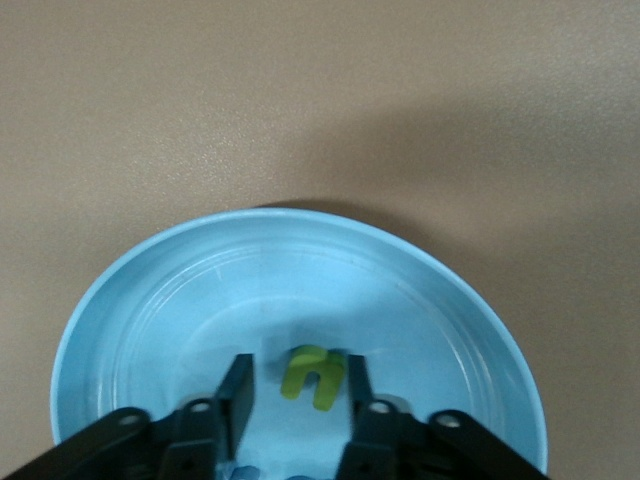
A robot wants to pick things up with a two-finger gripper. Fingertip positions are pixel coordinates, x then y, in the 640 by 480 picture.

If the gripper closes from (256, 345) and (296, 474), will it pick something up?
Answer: No

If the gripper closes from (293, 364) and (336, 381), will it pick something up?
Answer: No

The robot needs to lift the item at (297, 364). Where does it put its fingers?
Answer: [[264, 354], [365, 390]]

